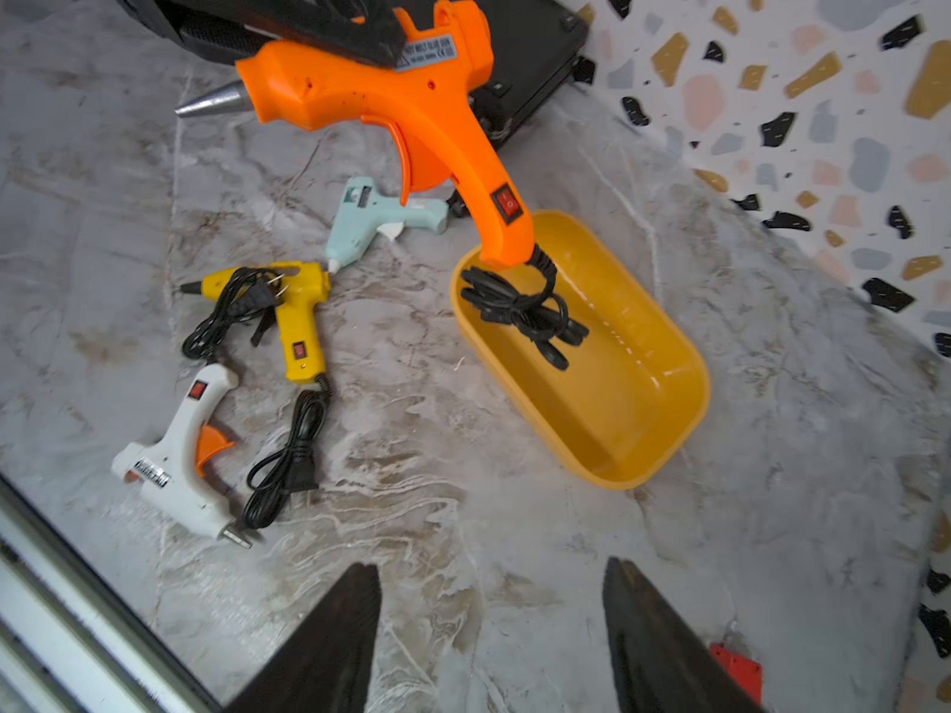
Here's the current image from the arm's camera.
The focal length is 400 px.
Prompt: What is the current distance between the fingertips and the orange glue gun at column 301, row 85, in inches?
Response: 6.8 in

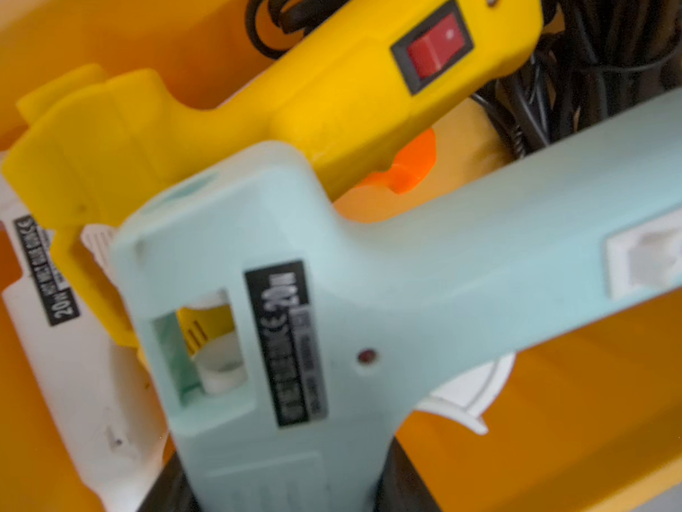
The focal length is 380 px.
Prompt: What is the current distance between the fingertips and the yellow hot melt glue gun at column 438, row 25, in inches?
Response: 3.8 in

